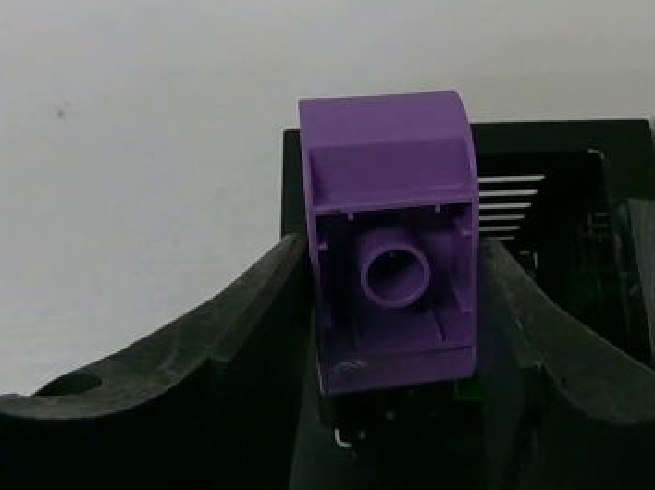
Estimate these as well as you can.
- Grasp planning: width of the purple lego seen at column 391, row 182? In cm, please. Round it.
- 3 centimetres
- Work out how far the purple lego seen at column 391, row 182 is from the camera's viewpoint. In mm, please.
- 137 millimetres
